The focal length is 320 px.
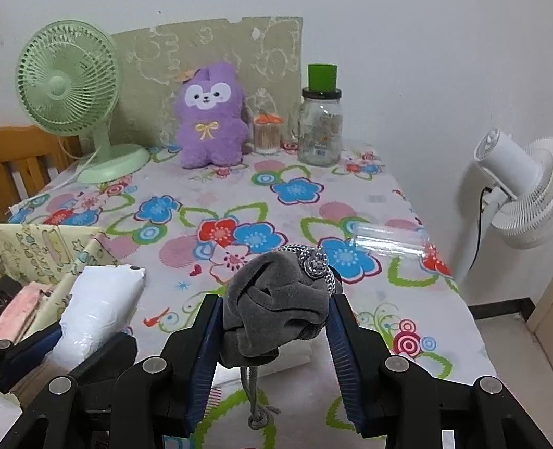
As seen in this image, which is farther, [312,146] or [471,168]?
[471,168]

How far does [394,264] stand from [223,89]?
1.458 feet

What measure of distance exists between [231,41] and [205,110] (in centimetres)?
17.6

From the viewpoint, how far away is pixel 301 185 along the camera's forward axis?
20.55 inches

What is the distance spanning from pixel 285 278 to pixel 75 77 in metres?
0.520

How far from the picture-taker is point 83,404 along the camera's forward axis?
6.2cm

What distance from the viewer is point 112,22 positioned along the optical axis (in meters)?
0.540

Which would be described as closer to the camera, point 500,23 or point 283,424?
point 283,424

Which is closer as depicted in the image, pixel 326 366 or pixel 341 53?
pixel 326 366

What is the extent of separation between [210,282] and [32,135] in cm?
70.1

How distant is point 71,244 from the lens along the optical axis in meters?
0.257

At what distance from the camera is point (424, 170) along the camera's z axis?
741 millimetres

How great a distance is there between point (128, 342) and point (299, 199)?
38.5 centimetres

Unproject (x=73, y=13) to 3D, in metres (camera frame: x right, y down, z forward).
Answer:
(-0.470, -0.489, 0.511)

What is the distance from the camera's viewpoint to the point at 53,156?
0.665 meters

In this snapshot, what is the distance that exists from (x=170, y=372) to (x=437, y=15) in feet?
2.545

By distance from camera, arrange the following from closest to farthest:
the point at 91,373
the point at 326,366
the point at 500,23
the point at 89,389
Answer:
the point at 89,389 → the point at 91,373 → the point at 326,366 → the point at 500,23

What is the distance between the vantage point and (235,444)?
7.54 inches

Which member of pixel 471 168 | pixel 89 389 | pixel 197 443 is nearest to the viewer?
pixel 89 389

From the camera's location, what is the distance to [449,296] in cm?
30.9

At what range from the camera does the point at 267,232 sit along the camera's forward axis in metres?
0.412

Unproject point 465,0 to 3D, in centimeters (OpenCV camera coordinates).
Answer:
(42.9, -50.4, 49.7)

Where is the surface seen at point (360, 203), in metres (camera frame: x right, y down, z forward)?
(0.127, -0.031, 0.473)
